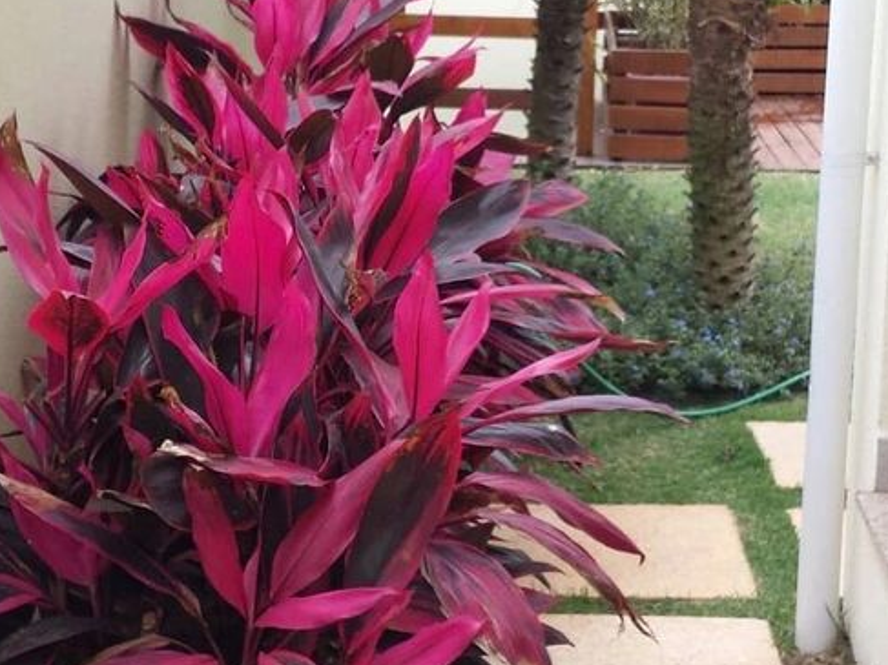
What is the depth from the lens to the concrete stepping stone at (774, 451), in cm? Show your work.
Edge pixels: (781, 421), (781, 489)
Physical size across the line of sight ≈ 16.9 cm
Apparent size = 489 - 421 = 68 px
Focal length ≈ 1800 px
Distance from the camera = focal length · physical size / apparent size = 1800 · 16.9 / 68 = 447.4 cm
